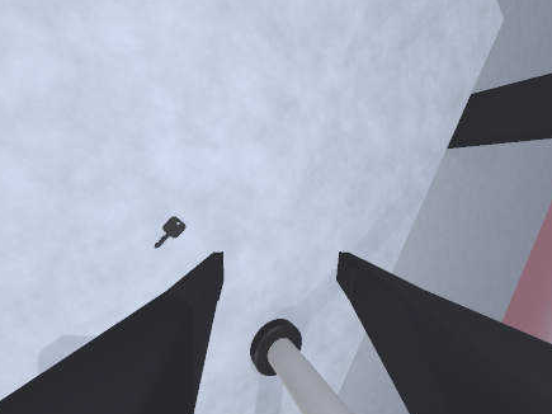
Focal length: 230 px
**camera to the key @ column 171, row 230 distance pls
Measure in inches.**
Around 10.8 inches.

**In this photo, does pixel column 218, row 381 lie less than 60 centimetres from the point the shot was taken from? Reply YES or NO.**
YES.

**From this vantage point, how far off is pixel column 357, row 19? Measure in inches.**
Around 15.4 inches.

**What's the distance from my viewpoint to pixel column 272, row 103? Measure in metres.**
Around 0.331 metres.

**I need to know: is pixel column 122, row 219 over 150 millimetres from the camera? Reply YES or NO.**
YES.

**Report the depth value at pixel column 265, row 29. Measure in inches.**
Around 12.4 inches.

